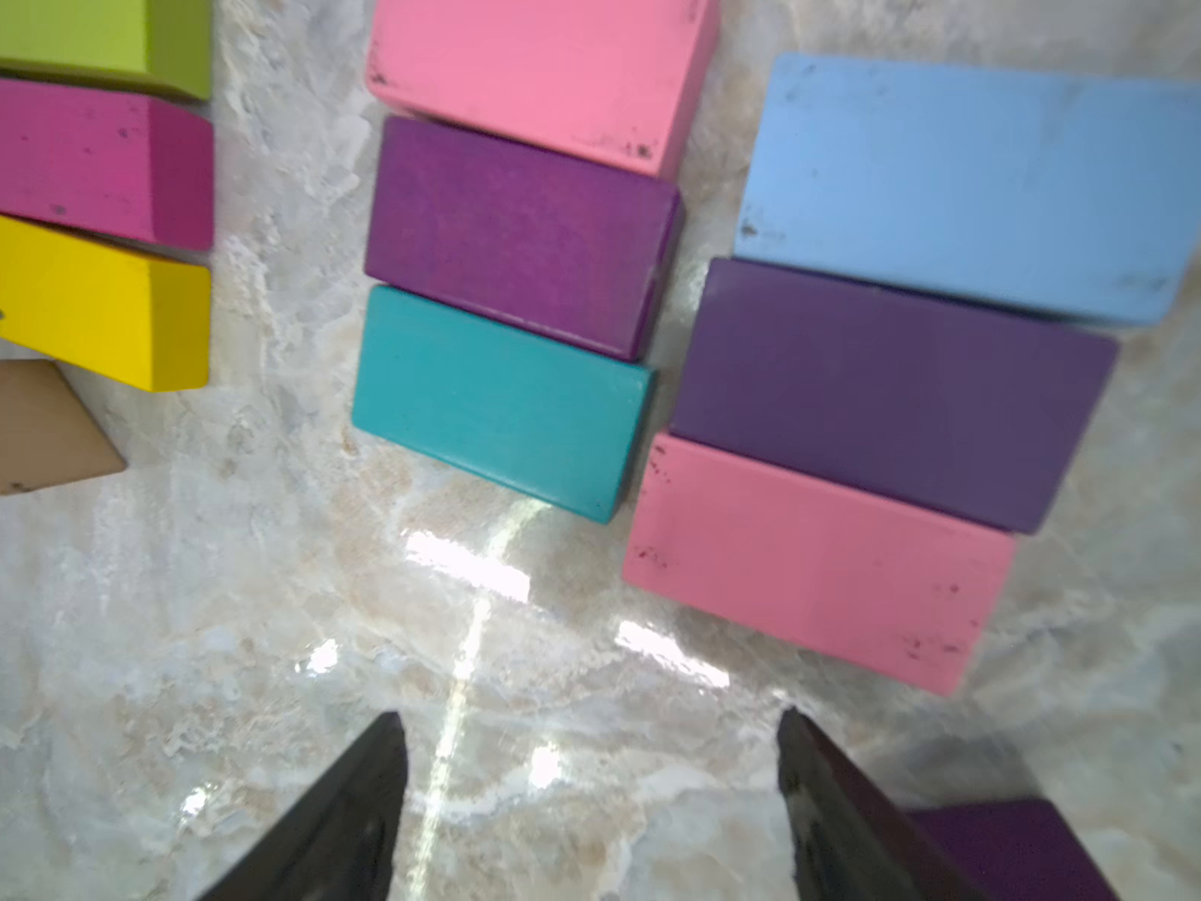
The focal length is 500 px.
Question: Is the pink block near 864,577's width under 0.01 metres?
Answer: no

Question: how long is the thing, the matte teal rectangular block near 483,396
In m, please. Answer in a sentence.
Answer: The longest measurement of the matte teal rectangular block near 483,396 is around 0.059 metres.

Question: Find the distance between the matte teal rectangular block near 483,396 and the camera. In m, please. Answer in a sentence.
Answer: The camera sees the matte teal rectangular block near 483,396 at a depth of 0.100 metres.

Question: I need the width of the matte teal rectangular block near 483,396. In m, please. Answer in a sentence.
Answer: The width of the matte teal rectangular block near 483,396 is 0.028 metres.

